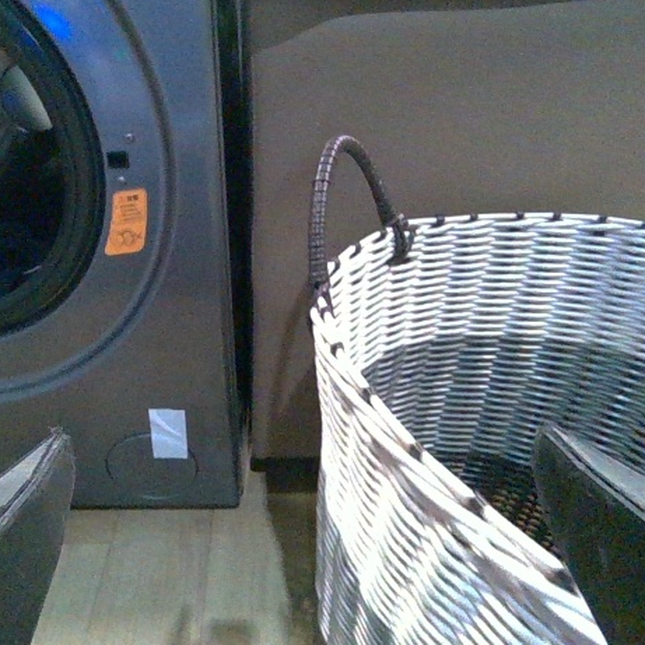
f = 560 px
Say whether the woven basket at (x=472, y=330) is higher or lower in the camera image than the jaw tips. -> Higher
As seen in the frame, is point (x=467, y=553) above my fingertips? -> No
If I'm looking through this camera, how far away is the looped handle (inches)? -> 13.8 in
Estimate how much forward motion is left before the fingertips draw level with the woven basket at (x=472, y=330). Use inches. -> 13.3 in
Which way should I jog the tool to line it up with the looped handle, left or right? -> Right
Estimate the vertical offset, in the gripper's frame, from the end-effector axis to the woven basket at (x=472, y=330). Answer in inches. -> Down by 7.2 in
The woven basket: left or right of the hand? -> Right
